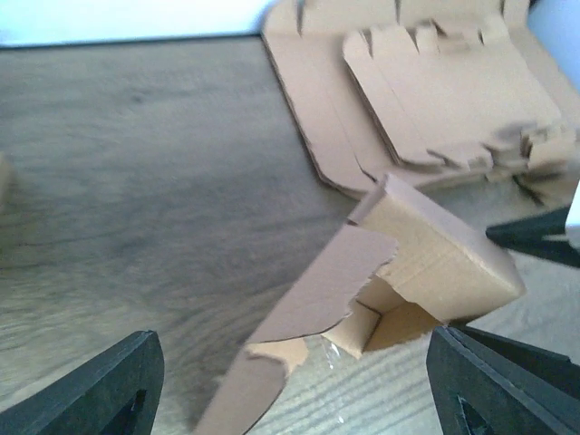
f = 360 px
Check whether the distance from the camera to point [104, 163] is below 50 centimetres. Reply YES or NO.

YES.

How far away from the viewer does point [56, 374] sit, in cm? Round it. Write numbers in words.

Twenty-nine centimetres.

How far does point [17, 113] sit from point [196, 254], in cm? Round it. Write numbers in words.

Twenty-five centimetres.

